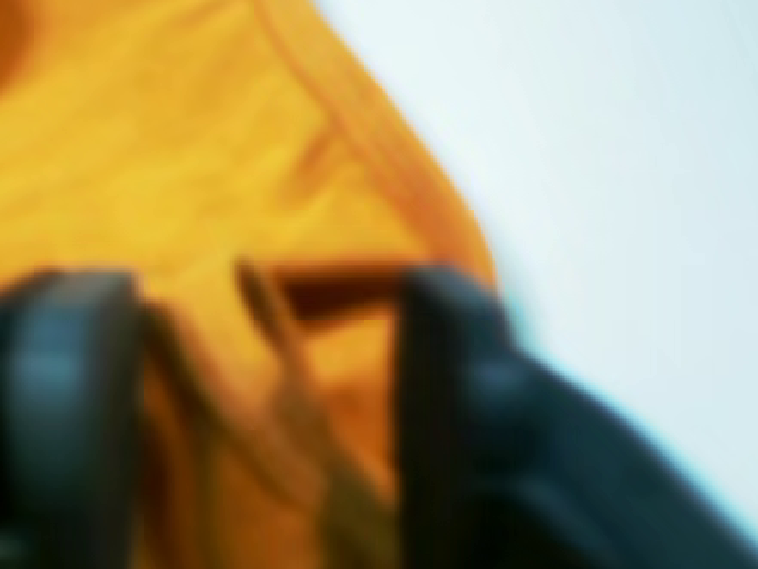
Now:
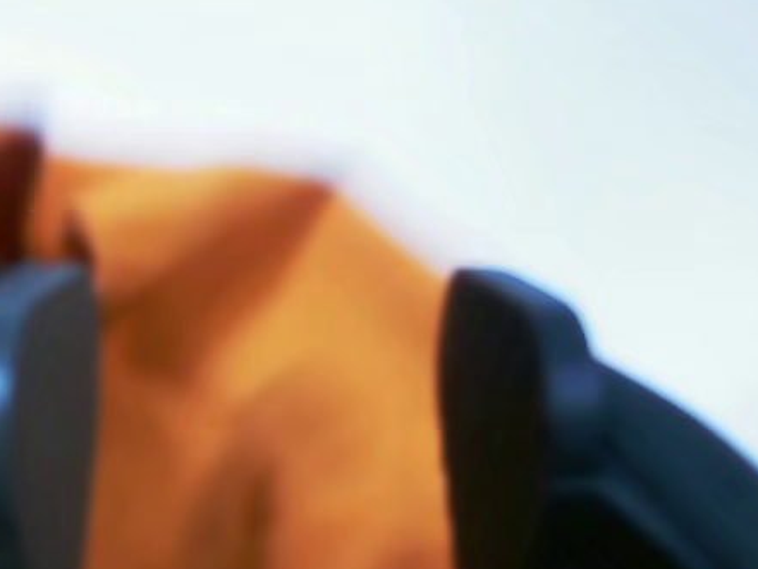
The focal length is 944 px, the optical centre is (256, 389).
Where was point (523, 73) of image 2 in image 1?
[705, 89]
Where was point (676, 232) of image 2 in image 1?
out of view
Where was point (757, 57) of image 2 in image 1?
out of view
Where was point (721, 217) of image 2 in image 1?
out of view
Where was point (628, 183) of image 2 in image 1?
out of view
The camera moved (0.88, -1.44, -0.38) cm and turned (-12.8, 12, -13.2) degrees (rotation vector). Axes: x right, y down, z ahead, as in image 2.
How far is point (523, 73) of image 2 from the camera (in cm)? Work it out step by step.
Same point in image 1: (705, 89)
Lens distortion: small
Corrected for the turn = (705, 89) rotated by (12.8, -12, 13.2) degrees = (589, -33)
Parallax in y = -33 − 73 = -106 px
Pixels from centre = -33 − 389 = -422 px
Depth = (focal length × move down − pixels from centre × move ahead) ÷ parallax = (944 × (-1.44) − (-422) × (-0.38)) ÷ (-106) = (-1359.36 − 160.36) ÷ (-106) = -1519.72 ÷ (-106) = 14.3 cm
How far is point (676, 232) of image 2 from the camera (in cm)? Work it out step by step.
Same point in image 1: out of view, so can't triangulate
Depth ≈ 14.2 cm
